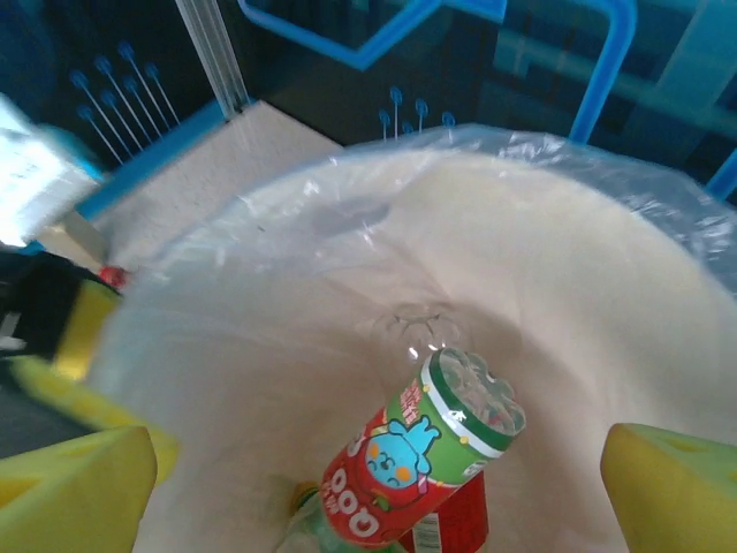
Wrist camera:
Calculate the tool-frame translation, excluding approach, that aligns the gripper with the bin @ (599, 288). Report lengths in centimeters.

11.4 cm to the right and 3.1 cm down

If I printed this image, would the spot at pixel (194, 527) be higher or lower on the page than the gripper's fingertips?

lower

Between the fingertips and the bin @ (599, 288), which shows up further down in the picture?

the fingertips

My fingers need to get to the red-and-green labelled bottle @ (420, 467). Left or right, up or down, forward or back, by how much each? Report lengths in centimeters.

2.4 cm to the right, 11.5 cm down and 9.6 cm forward

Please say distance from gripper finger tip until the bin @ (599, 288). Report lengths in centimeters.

17.8 cm

